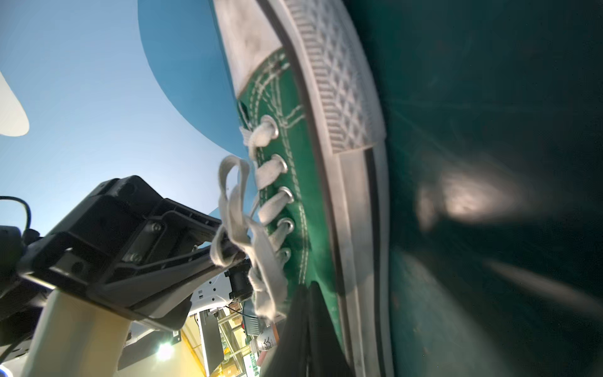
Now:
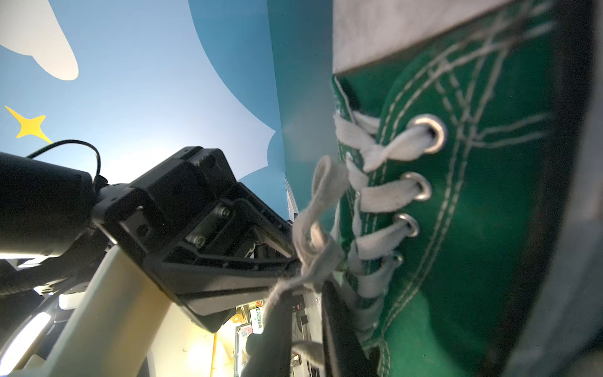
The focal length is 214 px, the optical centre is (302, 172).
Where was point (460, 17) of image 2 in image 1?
[257, 62]
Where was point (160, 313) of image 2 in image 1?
[121, 334]
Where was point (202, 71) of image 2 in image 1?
[163, 113]
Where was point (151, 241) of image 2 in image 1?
moved
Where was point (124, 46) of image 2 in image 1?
[78, 98]
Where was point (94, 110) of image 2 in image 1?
[46, 164]
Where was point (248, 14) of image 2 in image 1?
[203, 59]
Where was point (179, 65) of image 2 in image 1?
[139, 110]
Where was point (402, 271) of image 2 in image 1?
[294, 229]
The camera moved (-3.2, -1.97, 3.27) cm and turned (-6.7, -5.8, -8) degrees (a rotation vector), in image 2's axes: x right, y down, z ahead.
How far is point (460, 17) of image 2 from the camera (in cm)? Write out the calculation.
Match in image 1: (257, 62)
Lens distortion: small, but non-square pixels can throw off triangulation
Depth by eye ≈ 4.0 cm
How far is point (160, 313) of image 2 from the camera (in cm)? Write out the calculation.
Match in image 1: (121, 334)
Lens distortion: small, but non-square pixels can throw off triangulation
Depth by eye ≈ 14.4 cm
